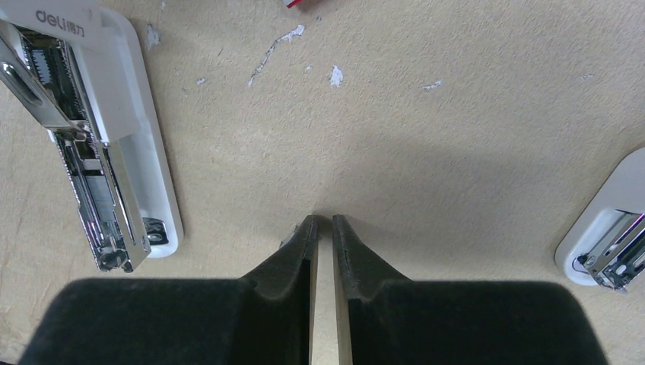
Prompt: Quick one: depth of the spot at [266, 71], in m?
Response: about 0.126 meters

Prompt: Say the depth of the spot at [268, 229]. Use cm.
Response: about 15.6 centimeters

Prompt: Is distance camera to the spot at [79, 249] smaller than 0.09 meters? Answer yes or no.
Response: no

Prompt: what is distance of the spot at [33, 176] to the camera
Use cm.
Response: about 15.3 centimeters

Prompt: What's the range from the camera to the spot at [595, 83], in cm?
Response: about 12.0 centimeters

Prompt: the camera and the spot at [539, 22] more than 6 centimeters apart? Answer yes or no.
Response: yes

